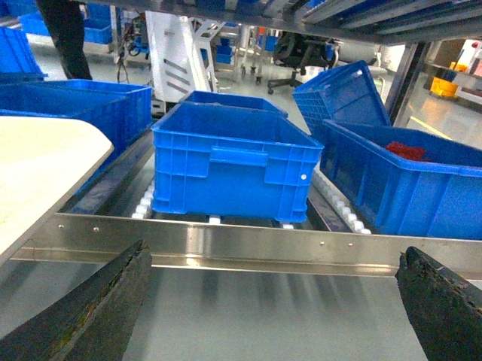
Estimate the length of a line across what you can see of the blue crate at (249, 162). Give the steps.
Real size ≈ 29.2 cm
Endpoints: (156, 156), (313, 167)
Size in the image = √((313 - 156)² + (167 - 156)²) = 157 px
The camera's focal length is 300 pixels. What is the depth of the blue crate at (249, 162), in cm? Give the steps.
Depth = focal length · real size / size in the image = 300 · 29.2 / 157 = 55.8 cm
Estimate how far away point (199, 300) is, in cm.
83.1
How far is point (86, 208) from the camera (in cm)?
55.4
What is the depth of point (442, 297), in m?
0.078
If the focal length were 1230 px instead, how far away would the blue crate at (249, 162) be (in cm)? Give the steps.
Depth = focal length · real size / size in the image = 1230 · 29.2 / 157 = 228.8 cm
